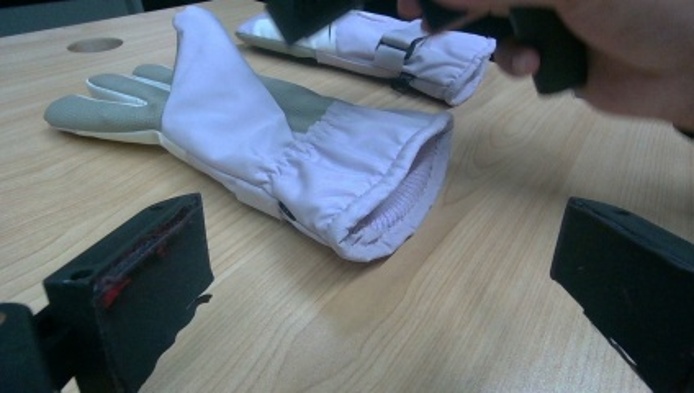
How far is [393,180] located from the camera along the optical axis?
14.9 centimetres

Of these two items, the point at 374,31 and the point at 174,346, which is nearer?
the point at 174,346

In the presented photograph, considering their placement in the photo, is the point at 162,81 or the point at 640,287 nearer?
the point at 640,287

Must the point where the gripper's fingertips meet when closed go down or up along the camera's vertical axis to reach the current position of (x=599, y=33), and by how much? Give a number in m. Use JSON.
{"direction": "up", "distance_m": 0.075}

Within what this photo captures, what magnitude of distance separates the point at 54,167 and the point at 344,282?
18.4 centimetres

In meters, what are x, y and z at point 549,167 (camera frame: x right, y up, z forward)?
(0.130, 0.019, 0.228)

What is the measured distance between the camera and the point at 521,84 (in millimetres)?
327

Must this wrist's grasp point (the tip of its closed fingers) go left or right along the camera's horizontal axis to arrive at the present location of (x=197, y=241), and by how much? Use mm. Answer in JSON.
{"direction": "left", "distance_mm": 45}

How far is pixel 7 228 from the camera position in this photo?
0.547ft

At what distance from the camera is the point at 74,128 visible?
0.716 feet

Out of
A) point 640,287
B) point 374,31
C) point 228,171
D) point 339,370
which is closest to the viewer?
point 640,287

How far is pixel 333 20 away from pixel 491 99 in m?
0.189

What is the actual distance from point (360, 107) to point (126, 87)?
0.506ft

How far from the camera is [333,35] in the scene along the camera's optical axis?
0.313 m

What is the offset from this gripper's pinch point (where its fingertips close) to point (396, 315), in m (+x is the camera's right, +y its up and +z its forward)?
(0.010, -0.040, 0.028)

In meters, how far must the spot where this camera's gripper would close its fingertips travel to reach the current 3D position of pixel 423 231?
0.072

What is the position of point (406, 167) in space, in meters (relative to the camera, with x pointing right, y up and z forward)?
(0.026, 0.013, 0.154)

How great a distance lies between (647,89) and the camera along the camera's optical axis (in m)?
0.158

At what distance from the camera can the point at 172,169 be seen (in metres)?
0.208

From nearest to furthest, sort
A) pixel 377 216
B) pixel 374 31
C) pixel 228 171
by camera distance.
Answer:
pixel 377 216, pixel 228 171, pixel 374 31

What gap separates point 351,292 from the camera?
0.149 meters

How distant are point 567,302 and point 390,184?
0.090 m

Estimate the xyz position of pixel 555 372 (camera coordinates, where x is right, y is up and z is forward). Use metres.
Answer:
(0.075, -0.063, 0.126)

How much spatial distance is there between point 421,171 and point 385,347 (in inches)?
3.32

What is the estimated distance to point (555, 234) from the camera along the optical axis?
18.1 cm

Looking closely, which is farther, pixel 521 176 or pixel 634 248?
pixel 521 176

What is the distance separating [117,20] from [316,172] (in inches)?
17.23
